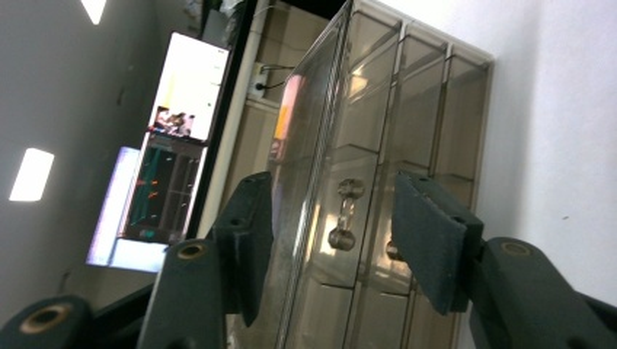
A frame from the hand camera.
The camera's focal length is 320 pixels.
What margin of depth does point column 60, row 125 have over the spot at column 377, row 146? Tell me briefly.
Estimated 2.54 metres.

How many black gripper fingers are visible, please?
Two gripper fingers.

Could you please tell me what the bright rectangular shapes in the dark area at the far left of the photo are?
They appear to be ceiling lights.

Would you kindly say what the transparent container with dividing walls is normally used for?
It is normally used for storing and sorting small items in separate compartments.

If you stretched a string from point column 275, row 111 straight to point column 60, row 125, how long would it be? Tell me briefly.
About 2.31 metres.

